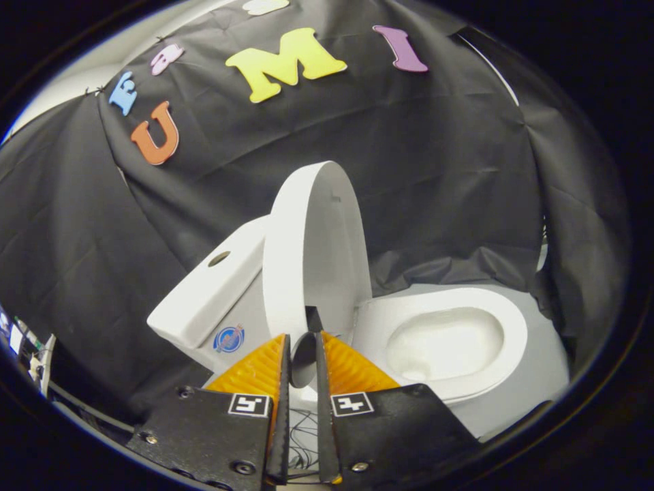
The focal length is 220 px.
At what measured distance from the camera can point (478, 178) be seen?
0.773 m

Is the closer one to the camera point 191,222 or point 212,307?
point 212,307

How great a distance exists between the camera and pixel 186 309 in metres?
0.218

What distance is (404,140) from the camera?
747 mm

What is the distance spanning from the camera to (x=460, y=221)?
92.2cm

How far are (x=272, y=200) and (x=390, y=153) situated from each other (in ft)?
1.834

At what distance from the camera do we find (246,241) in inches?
14.51

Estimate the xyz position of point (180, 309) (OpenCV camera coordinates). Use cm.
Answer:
(-18.6, 9.4, 22.4)

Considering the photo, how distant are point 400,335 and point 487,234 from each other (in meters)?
0.855

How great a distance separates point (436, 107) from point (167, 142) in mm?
1208

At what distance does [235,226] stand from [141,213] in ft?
2.010

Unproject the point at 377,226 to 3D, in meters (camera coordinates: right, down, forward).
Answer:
(0.241, -0.105, 1.020)

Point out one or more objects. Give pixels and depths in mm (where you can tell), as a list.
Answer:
- blue round sticker (229, 339): 243 mm
- tank (208, 296): 235 mm
- bowl (442, 344): 413 mm
- seat ring (511, 320)
- round flush button (218, 258)

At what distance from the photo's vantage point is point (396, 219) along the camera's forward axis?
3.234ft

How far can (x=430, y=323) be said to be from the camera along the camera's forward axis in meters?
0.431

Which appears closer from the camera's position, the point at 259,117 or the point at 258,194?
the point at 259,117

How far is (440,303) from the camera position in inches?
16.67

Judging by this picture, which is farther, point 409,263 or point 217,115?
point 409,263
